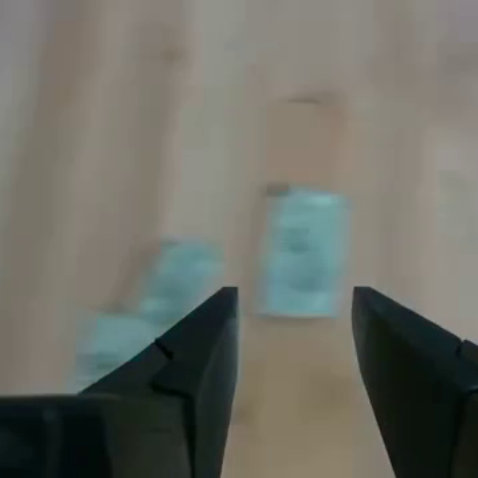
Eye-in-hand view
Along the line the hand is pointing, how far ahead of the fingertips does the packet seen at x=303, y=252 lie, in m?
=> 0.087 m
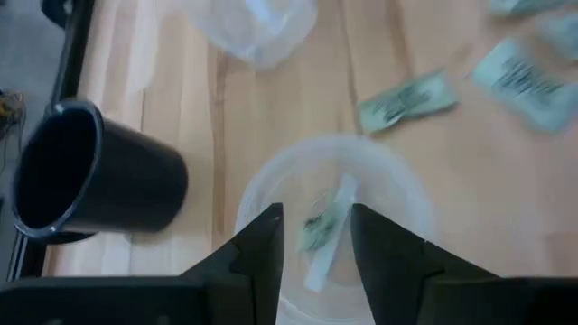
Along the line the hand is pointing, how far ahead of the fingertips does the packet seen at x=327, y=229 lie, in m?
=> 0.076 m
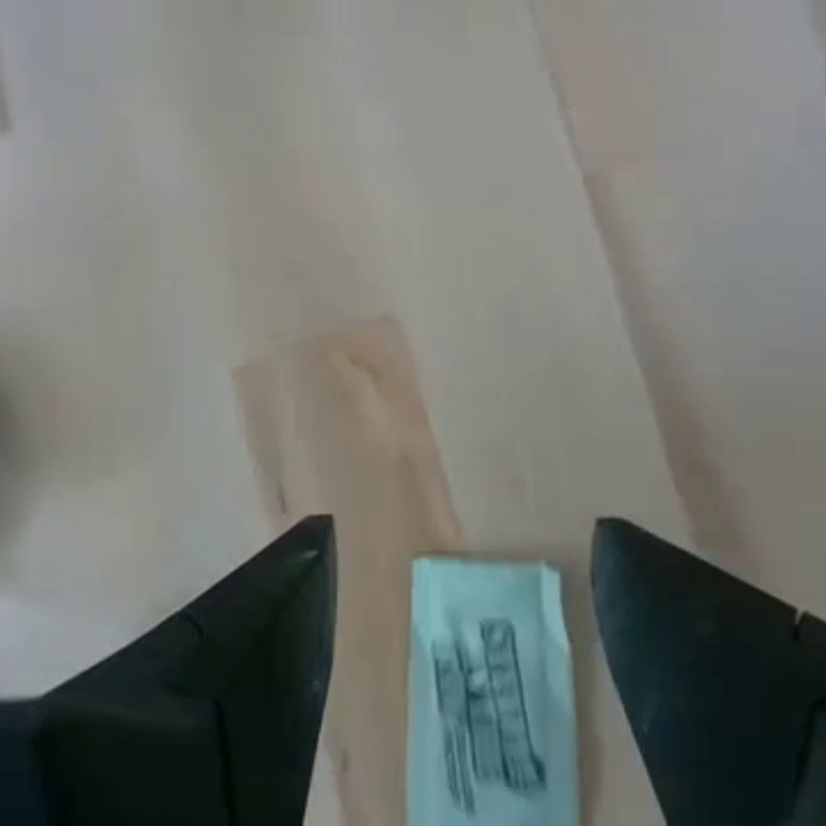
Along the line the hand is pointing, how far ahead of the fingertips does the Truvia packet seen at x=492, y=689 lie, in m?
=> 0.027 m
